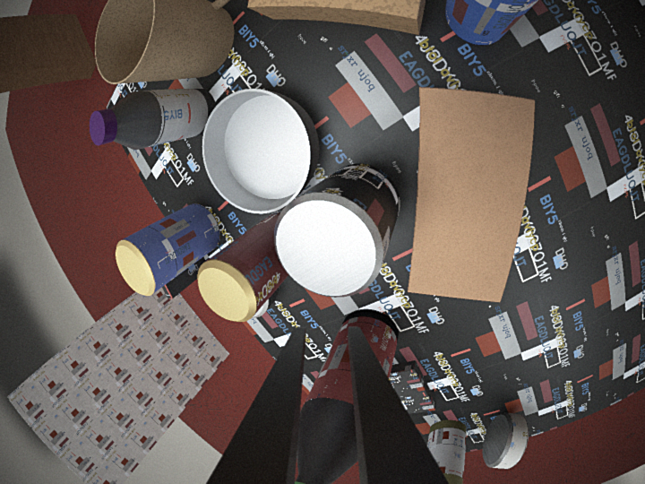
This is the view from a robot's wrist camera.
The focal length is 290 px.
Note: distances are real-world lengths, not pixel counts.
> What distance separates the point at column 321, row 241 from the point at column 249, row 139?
16.7 cm.
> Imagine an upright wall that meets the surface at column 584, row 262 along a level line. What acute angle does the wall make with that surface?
90 degrees.
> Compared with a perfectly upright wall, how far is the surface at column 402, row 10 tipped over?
89 degrees.
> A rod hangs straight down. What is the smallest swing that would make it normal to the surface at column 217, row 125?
85 degrees.
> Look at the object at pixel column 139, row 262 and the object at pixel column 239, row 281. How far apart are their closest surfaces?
8.0 cm.
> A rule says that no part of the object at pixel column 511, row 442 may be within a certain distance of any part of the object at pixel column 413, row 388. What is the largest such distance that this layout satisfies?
10.4 cm.
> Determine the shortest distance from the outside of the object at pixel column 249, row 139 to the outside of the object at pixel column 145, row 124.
1.4 cm.
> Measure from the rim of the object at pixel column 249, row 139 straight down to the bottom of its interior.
3.1 cm.
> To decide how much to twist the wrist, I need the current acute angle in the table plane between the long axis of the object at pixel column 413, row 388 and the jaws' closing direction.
60 degrees.
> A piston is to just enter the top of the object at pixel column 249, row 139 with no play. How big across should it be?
11.5 cm.
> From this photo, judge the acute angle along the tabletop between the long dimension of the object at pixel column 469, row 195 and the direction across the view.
87 degrees.
